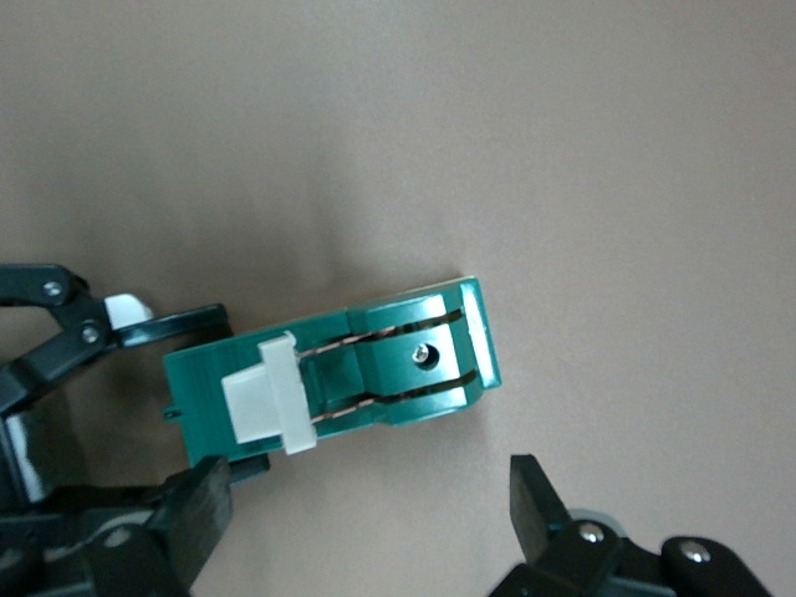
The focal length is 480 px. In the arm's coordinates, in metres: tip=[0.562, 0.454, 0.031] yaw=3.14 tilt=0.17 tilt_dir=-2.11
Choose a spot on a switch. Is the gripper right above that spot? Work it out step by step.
Switch: at (373, 372)
Spot straight below the gripper: (366, 441)
Offset right in the picture ≈ 0.002 m
Offset up in the picture ≈ 0.035 m
Picture right, in the arm's axes = (cos(yaw), sin(yaw)) = (cos(3.14), sin(3.14)) = (-1.000, 0.002)
Picture up, in the arm's axes = (-sin(yaw), cos(yaw)) = (-0.002, -1.000)
Move = offset right × picture right + offset up × picture up = 0.002 × (-1.000, 0.002) + 0.035 × (-0.002, -1.000) = (-0.002, -0.035) m
Target = tip + move = (0.562, 0.454) + (-0.002, -0.035) = (0.560, 0.419) m
Distance to move = √((-0.002)² + (-0.035)²) = 0.035 m
Lined up (within 0.02 m)? 0.035 ≥ 0.02, so no
